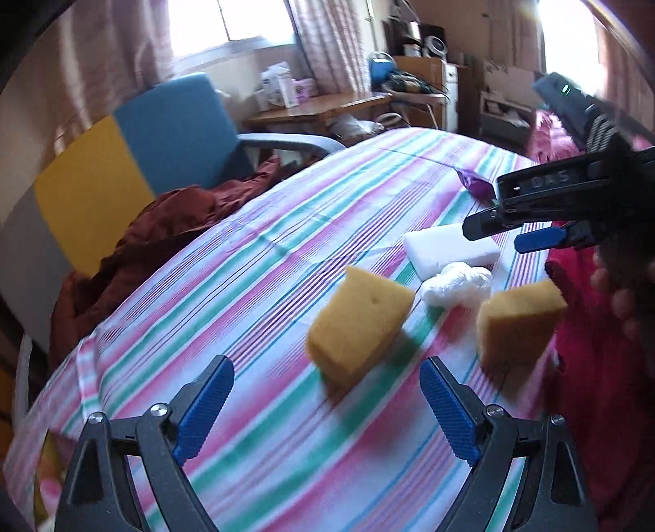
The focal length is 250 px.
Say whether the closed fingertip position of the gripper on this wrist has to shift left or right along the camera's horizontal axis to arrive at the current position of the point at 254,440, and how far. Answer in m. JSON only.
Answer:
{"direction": "left", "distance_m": 0.053}

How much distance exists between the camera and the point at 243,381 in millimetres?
192

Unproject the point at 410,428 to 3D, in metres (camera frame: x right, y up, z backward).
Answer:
(0.059, -0.098, -0.146)

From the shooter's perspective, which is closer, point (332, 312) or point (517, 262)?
point (332, 312)

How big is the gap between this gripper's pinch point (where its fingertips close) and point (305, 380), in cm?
7.0

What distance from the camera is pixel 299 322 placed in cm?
22.4

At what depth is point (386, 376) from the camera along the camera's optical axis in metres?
0.18

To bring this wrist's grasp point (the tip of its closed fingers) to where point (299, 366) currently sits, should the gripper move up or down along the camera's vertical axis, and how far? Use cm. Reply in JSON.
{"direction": "down", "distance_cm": 2.9}

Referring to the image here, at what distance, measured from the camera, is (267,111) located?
972mm

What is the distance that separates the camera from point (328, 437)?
0.503 feet

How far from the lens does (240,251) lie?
0.31 meters

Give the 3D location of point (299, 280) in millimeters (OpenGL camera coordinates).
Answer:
(-27, 7, -257)

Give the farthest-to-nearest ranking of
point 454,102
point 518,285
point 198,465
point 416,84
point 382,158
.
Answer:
point 454,102 > point 416,84 > point 382,158 > point 518,285 > point 198,465

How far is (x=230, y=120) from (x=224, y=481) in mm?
991

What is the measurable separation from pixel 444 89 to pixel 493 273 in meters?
1.84

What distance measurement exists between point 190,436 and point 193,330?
195 mm

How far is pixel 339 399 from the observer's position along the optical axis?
0.563 feet

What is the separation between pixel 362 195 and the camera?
1.124 feet

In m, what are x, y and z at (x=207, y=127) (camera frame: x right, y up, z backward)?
(-0.411, 0.554, -0.672)

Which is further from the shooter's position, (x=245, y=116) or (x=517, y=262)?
(x=245, y=116)

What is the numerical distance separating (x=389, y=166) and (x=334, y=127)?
27.31 inches

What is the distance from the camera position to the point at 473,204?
0.967ft

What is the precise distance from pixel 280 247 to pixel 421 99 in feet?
5.15

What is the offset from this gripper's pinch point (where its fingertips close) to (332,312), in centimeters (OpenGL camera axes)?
(0.4, 1.8, -3.1)

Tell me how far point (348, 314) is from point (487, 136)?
258.8 centimetres

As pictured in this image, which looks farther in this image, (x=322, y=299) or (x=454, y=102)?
(x=454, y=102)

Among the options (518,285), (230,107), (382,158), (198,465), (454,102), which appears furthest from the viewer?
(454,102)
